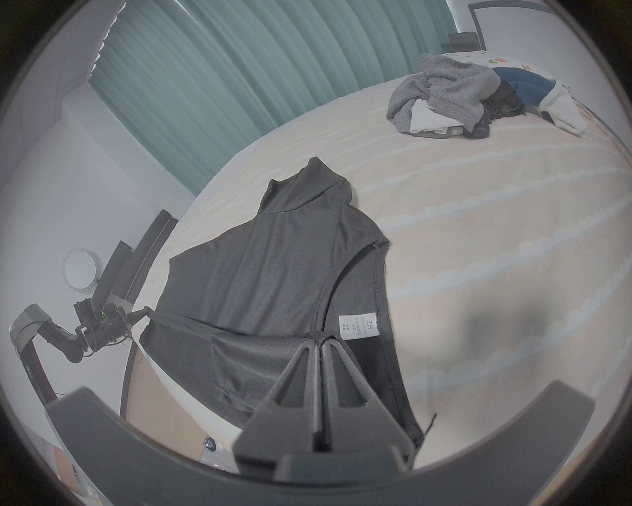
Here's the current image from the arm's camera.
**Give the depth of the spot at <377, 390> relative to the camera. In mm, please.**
From where the picture was taken, the spot at <377, 390> is about 100mm away.

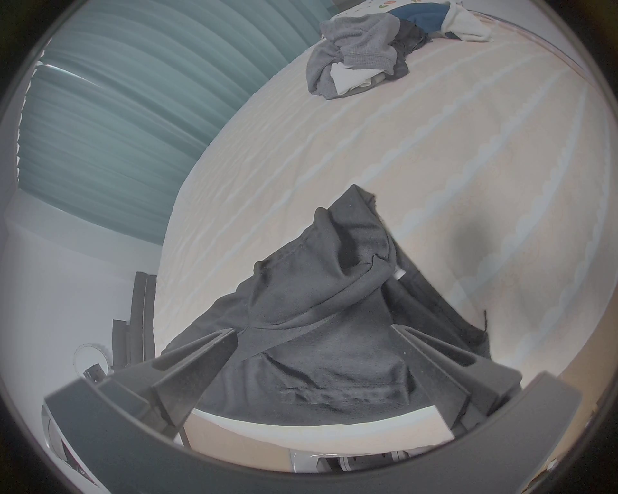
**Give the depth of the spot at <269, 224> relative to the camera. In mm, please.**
From where the picture was taken, the spot at <269, 224> is about 259mm away.

